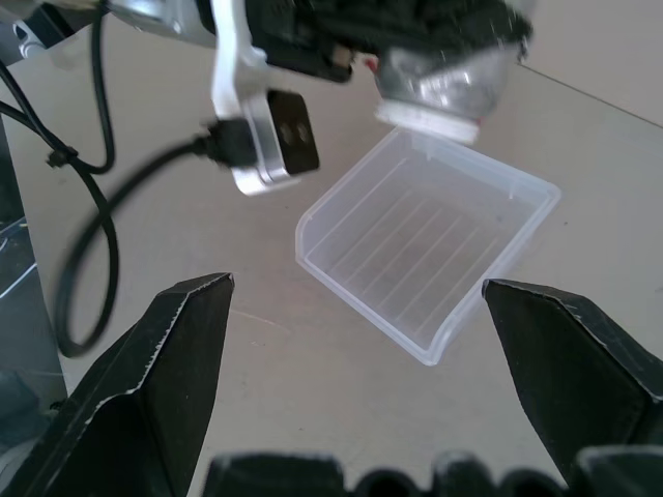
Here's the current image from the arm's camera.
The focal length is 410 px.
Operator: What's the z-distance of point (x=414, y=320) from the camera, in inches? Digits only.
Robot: 9.2
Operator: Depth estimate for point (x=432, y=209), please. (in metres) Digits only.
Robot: 0.270
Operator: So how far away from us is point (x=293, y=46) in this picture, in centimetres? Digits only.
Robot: 15.5
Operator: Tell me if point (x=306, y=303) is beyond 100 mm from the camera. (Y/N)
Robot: Y
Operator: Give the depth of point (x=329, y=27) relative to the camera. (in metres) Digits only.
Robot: 0.142
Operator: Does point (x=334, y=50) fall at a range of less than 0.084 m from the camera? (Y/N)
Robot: N
